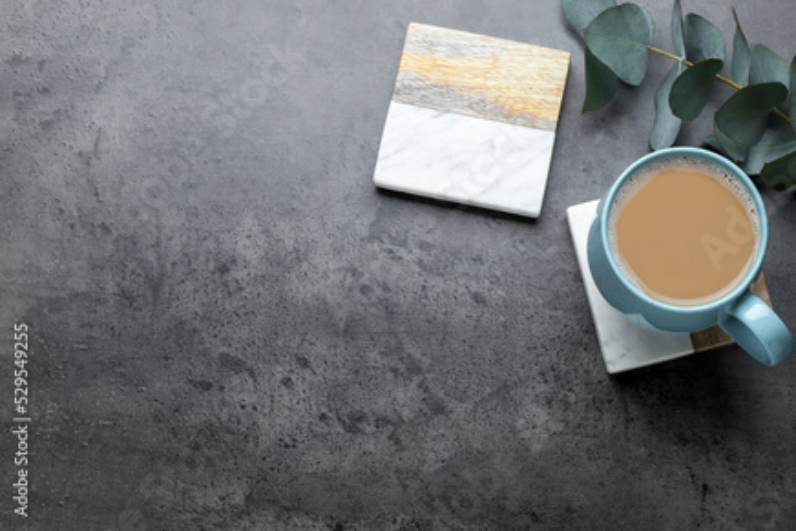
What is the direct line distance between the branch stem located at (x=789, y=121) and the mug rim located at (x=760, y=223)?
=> I get 10.2 cm.
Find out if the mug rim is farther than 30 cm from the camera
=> Yep
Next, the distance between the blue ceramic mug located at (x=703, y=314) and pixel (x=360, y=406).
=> Around 21.9 cm.
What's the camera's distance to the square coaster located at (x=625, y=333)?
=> It's about 71.1 cm away.
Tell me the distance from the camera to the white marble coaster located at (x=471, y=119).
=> Estimated at 73.1 cm.
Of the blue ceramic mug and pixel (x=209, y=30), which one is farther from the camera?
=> Pixel (x=209, y=30), it's more distant.
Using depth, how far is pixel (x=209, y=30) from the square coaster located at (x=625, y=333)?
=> I'd say 31.7 cm.
